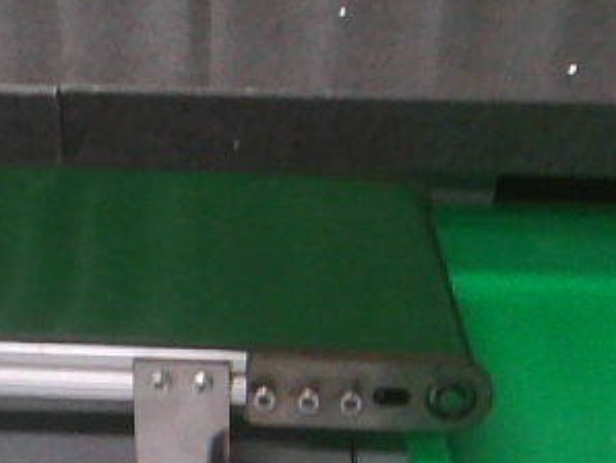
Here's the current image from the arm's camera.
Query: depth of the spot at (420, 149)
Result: 0.521 m.
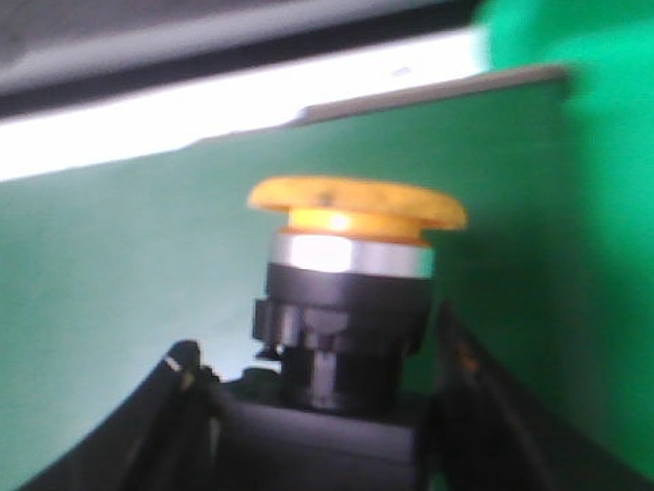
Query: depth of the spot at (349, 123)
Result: 0.189 m.
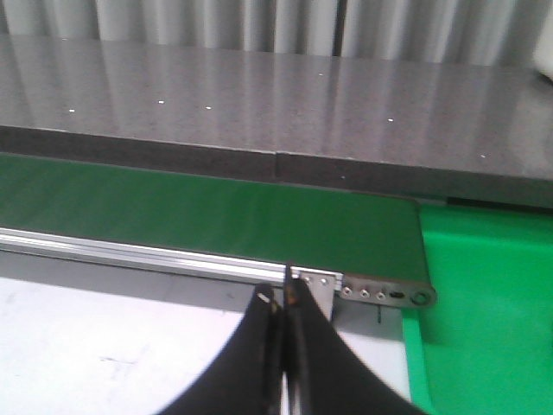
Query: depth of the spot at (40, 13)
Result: 1.217 m.
